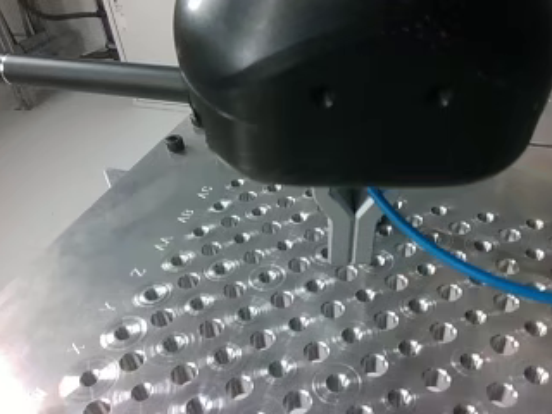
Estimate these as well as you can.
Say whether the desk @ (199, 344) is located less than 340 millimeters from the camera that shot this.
yep
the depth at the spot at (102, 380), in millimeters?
The distance between the lens and the spot at (102, 380) is 180 millimeters.
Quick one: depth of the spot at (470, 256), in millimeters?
The depth of the spot at (470, 256) is 209 millimeters.
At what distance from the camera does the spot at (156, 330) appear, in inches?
The camera is separated from the spot at (156, 330) by 7.7 inches.
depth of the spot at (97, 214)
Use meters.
Looking through the camera, the spot at (97, 214) is about 0.257 meters away.
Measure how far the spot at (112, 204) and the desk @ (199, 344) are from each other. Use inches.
Taking depth into account, the spot at (112, 204) and the desk @ (199, 344) are 4.1 inches apart.
